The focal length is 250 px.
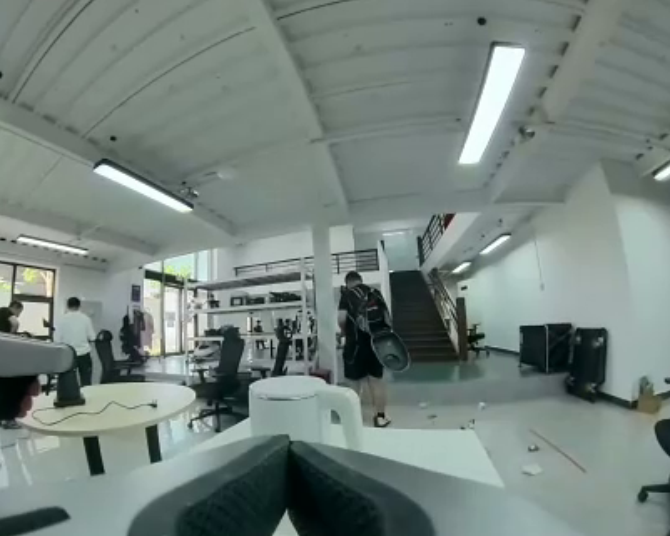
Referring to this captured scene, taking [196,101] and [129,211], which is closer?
[196,101]

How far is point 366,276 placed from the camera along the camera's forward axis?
543.0cm

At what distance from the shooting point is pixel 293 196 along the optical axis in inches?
126.25

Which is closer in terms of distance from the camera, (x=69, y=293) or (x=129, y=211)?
(x=129, y=211)

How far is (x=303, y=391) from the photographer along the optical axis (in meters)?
0.331

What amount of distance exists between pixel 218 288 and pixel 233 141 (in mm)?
2041

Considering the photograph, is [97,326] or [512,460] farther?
[97,326]

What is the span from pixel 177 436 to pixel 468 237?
5.069 m

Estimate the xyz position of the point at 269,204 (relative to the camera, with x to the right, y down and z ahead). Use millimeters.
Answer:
(-852, -869, 3335)

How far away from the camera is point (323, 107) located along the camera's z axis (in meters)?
1.911

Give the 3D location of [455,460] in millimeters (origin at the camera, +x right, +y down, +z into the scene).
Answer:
(308, 441, 475)

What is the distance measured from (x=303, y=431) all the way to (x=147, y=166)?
2857mm

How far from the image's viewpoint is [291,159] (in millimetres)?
2506

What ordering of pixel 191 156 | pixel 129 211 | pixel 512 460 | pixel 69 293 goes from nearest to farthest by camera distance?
1. pixel 512 460
2. pixel 191 156
3. pixel 129 211
4. pixel 69 293

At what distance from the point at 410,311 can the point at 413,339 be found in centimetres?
58.2

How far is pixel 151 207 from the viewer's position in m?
2.854

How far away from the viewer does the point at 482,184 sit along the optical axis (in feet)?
10.173

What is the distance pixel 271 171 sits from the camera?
2642 millimetres

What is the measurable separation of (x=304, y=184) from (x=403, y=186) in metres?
1.195

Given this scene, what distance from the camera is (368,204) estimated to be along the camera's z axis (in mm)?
3458

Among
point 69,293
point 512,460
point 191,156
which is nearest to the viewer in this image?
point 512,460

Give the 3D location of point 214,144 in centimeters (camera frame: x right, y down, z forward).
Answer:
(-104.5, -116.6, 209.9)

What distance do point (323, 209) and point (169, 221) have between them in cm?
225.1
